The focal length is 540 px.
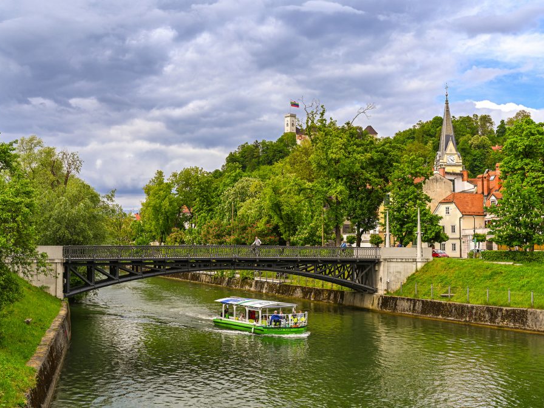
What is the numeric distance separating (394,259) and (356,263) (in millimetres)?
4364

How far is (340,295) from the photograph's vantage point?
63532mm

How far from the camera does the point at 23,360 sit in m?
23.4

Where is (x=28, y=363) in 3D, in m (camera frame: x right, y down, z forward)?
(-10.55, 6.90, 23.34)

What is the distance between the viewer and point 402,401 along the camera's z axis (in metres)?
27.2

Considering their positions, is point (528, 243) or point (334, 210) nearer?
point (528, 243)

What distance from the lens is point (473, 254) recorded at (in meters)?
66.3

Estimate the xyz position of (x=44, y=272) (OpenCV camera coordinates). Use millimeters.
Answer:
(-12038, 3649, 28580)

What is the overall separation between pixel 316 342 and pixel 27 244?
76.7ft

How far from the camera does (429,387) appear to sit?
97.3ft

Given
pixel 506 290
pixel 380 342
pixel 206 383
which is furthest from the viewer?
pixel 506 290

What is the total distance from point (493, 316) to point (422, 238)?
736 inches

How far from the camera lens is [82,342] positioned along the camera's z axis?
128 ft

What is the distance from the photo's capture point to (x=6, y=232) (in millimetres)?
24563

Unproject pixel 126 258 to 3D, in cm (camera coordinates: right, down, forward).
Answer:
(-1175, 444, 4373)

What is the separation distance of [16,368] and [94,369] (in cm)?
1122

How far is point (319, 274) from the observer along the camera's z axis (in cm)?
5695

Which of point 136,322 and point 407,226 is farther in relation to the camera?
point 407,226

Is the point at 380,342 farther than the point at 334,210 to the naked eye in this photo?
No

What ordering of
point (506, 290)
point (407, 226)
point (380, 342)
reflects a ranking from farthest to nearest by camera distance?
1. point (407, 226)
2. point (506, 290)
3. point (380, 342)

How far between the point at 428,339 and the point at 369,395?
15.7 meters

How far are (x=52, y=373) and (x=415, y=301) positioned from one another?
3633 cm

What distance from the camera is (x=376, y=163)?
69.7 m
